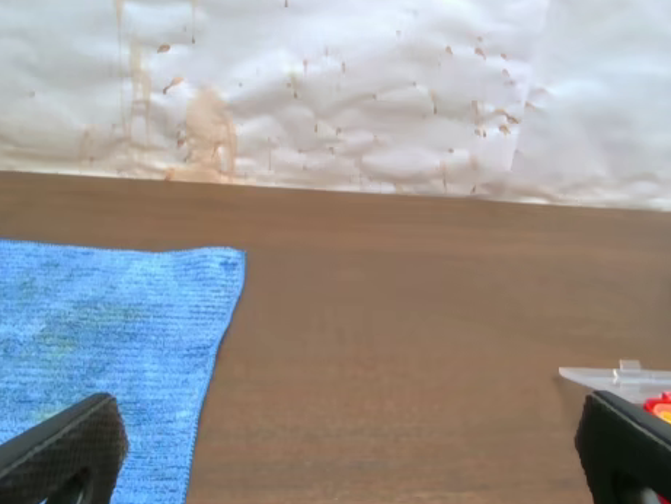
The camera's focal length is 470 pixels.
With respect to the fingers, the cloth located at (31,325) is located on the left.
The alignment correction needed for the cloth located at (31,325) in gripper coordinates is 9.5 in left and 5.2 in down.
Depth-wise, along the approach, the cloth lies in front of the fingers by 7.9 in.
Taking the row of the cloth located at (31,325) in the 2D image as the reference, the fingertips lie below it.
